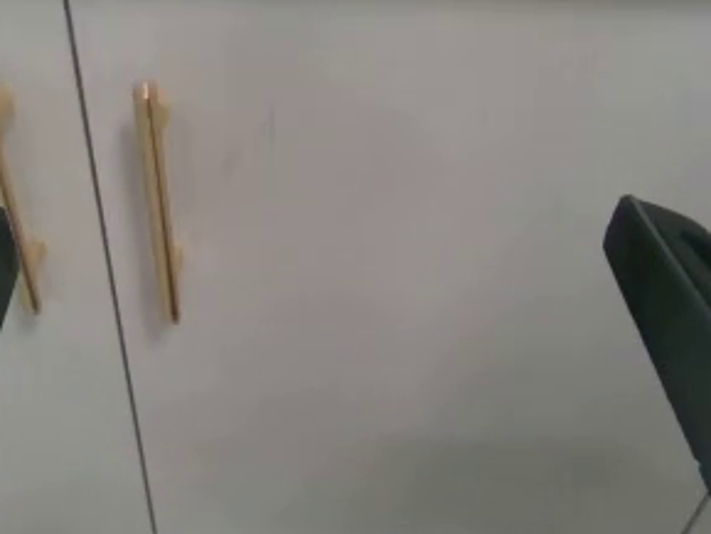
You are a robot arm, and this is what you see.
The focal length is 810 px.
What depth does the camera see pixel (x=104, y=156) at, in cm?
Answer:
roughly 38.9 cm
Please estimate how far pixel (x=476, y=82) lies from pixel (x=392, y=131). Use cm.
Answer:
roughly 4.4 cm
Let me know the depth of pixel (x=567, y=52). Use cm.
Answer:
roughly 36.0 cm
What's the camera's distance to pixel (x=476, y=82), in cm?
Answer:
roughly 36.8 cm
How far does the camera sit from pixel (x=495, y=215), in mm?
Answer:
roughly 421 mm
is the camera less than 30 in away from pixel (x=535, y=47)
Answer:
yep
